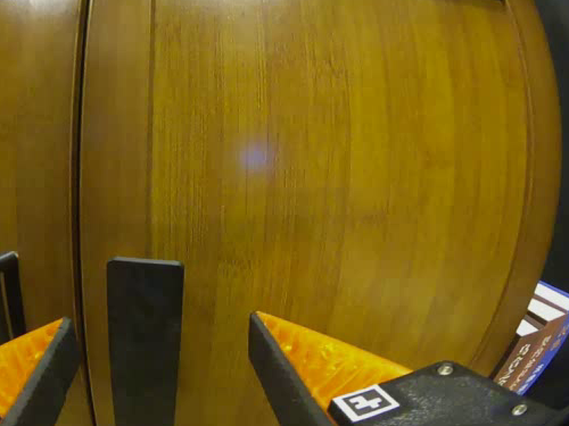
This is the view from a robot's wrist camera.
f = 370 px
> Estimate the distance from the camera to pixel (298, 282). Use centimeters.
18.6 cm.
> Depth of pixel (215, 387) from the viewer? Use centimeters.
19.6 cm.
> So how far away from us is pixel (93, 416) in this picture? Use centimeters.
19.4 cm.
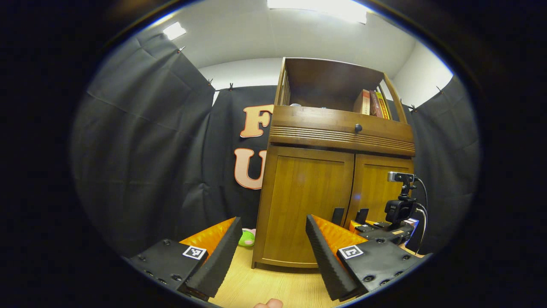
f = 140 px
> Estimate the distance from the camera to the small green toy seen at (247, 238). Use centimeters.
58.4 cm.
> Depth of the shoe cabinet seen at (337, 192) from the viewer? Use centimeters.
36.7 cm.
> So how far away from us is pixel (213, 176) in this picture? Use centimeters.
95.1 cm.
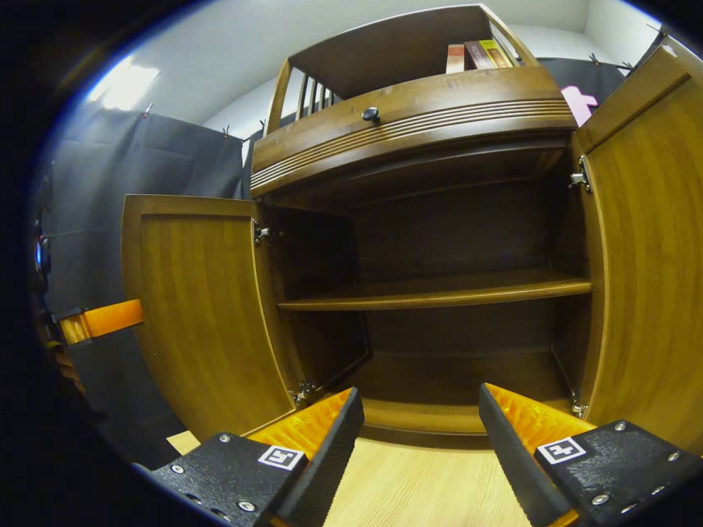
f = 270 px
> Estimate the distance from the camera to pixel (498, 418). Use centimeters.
9.3 cm.
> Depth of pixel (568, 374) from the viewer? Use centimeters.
34.4 cm.
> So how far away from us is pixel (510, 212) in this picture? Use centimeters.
59.8 cm.
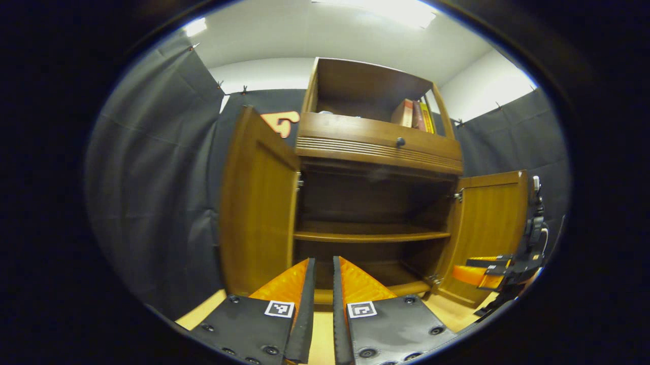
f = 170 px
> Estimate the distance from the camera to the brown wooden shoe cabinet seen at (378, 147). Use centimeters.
42.4 cm.
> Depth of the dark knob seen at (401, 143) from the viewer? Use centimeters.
41.1 cm.
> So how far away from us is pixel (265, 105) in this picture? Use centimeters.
100.6 cm.
